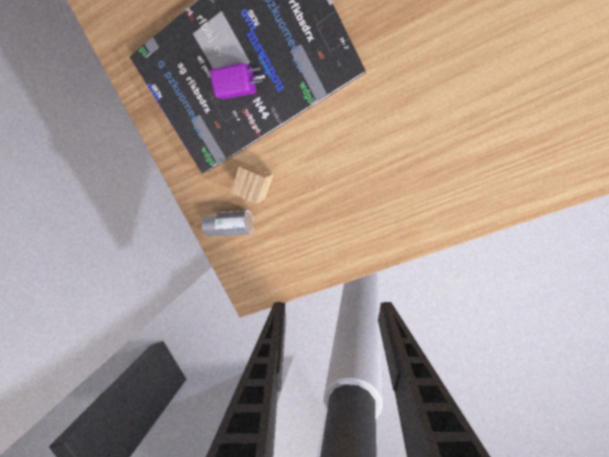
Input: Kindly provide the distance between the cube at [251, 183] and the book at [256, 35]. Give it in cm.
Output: 16.8 cm
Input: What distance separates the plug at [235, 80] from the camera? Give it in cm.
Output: 37.5 cm
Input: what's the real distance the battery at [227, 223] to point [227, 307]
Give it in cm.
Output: 122.3 cm
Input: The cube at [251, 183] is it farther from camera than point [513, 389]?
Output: No
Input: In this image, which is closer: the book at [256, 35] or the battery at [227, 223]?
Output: The book
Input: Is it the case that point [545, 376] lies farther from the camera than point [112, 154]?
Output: Yes
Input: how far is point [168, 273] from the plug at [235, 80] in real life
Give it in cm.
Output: 65.5 cm
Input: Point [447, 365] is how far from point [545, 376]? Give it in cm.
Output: 39.1 cm
